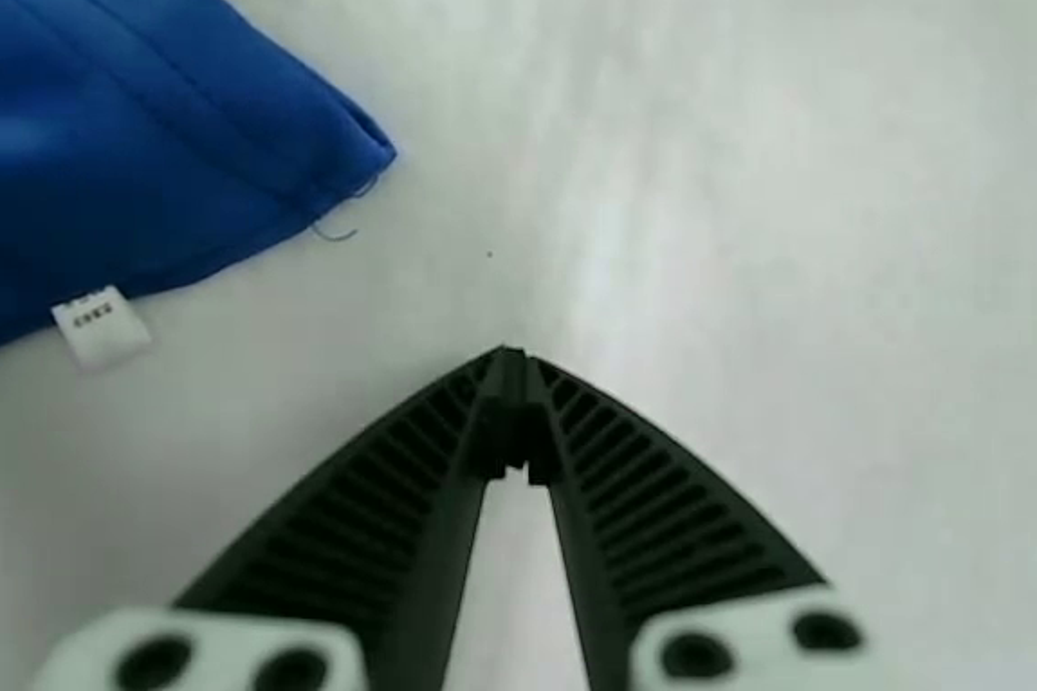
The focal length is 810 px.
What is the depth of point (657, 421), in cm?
13.3
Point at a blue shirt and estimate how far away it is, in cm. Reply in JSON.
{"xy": [134, 150], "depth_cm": 10.9}
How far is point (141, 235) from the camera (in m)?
0.122
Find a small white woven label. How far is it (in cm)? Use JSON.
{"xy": [94, 327], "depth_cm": 14.0}
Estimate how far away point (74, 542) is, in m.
0.148
